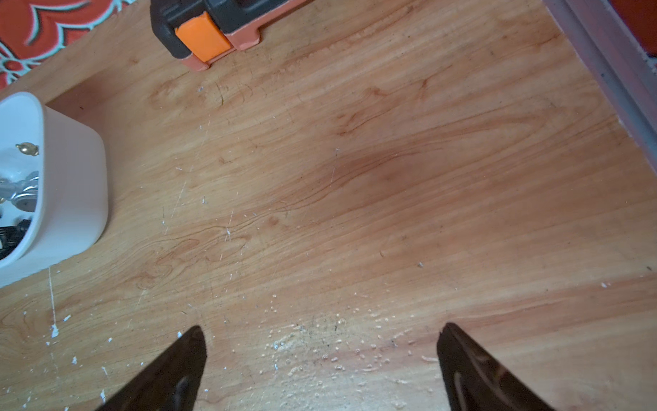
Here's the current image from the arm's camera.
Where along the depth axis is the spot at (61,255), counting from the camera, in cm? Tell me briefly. The spot at (61,255) is at a depth of 24.5 cm.
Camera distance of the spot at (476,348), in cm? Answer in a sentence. The camera is separated from the spot at (476,348) by 8.1 cm.
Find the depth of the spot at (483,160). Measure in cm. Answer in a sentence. From the lens, the spot at (483,160) is about 18.6 cm away.
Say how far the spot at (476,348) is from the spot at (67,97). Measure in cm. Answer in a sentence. A straight line from the spot at (476,348) to the spot at (67,97) would be 50.7 cm long.
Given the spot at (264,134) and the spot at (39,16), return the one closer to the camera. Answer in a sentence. Of the spot at (264,134) and the spot at (39,16), the lower depth value goes to the spot at (264,134).
